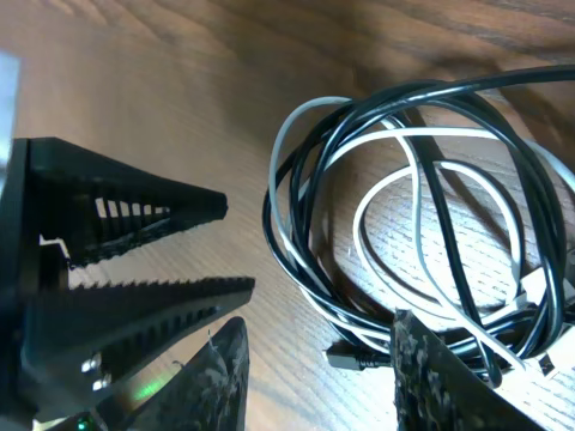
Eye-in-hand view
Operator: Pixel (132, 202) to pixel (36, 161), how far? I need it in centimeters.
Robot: 4 centimeters
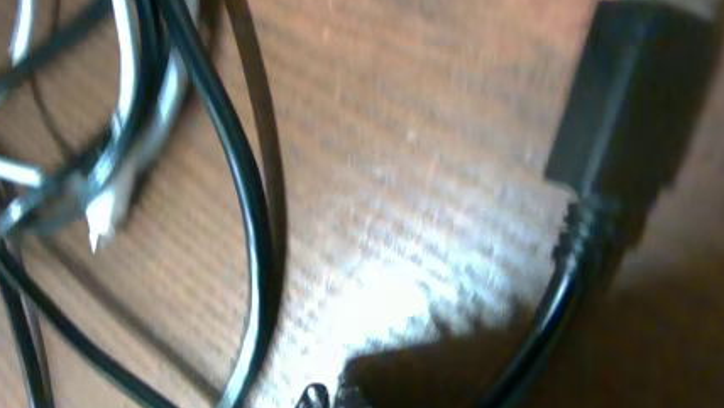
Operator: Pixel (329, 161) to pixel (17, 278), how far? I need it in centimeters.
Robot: 10 centimeters
